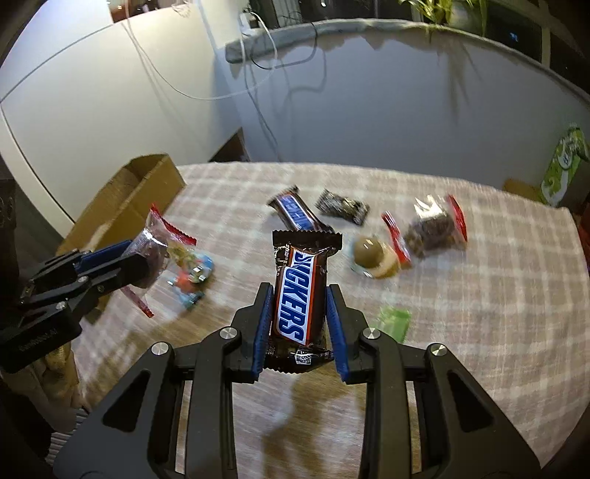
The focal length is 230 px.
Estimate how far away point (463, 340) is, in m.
0.128
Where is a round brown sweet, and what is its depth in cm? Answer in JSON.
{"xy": [372, 254], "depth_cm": 18.6}
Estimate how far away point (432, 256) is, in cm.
18.2
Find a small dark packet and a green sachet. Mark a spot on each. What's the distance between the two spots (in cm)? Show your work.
Small dark packet: pixel (343, 206), depth ≈ 22.9 cm
Green sachet: pixel (393, 322), depth ≈ 15.5 cm
Difference across the image ≈ 10.0 cm
Depth difference = 22.9 - 15.5 = 7.4 cm
Total distance = sqrt(difference across the image^2 + depth difference^2) = sqrt(10.0^2 + 7.4^2) = 12.4 cm
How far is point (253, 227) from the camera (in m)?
0.249
